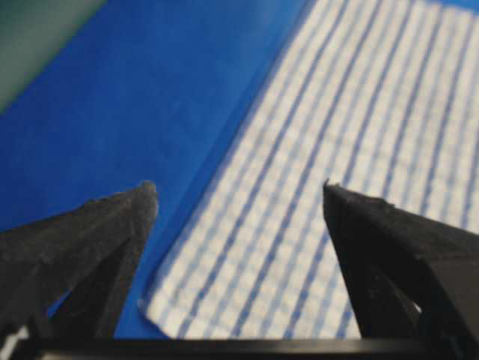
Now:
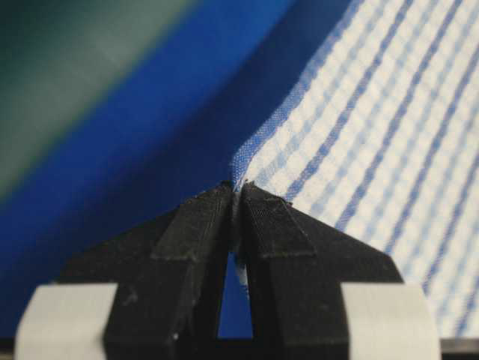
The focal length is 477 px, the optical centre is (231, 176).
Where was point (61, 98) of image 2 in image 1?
out of view
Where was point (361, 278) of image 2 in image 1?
on the gripper
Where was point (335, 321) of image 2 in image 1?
on the gripper
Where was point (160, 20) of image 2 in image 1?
[17, 67]
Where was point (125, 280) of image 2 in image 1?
on the gripper
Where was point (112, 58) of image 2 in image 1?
out of view
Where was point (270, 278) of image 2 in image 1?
on the gripper
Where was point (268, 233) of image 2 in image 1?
on the gripper
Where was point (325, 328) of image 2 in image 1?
on the gripper
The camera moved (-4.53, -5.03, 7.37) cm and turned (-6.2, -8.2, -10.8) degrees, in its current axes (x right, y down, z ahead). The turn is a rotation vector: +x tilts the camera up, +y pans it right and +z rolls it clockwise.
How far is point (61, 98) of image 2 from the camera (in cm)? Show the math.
Same point in image 1: out of view, so can't triangulate
Depth ≈ 26.6 cm
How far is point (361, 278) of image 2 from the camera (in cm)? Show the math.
Same point in image 1: it moves with the camera, so can't triangulate
Depth ≈ 8.8 cm
